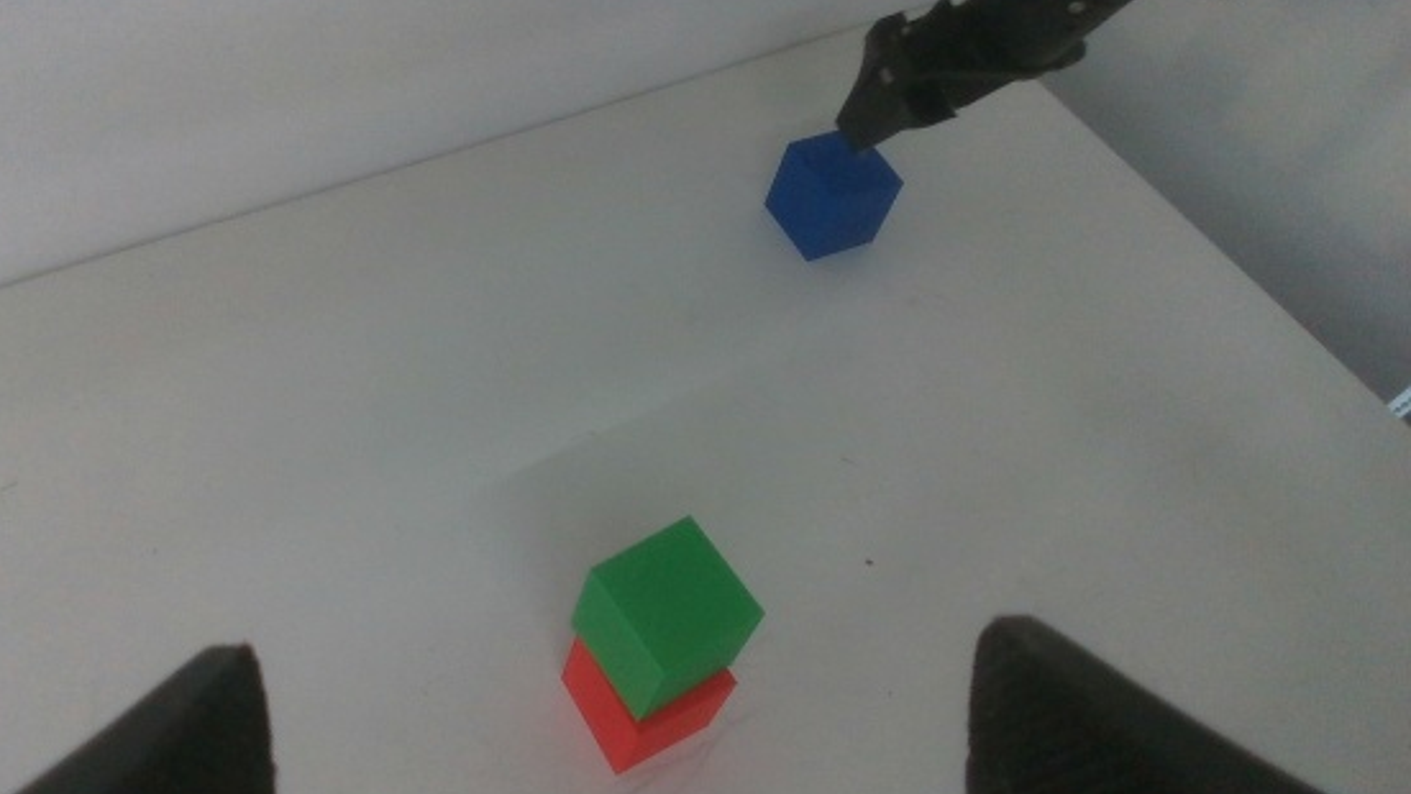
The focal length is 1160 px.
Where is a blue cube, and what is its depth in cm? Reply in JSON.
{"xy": [833, 193], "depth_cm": 67.8}
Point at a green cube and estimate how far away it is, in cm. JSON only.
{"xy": [669, 615], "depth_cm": 42.2}
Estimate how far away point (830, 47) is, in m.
0.846
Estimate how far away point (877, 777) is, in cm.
52.4
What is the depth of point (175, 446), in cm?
58.7
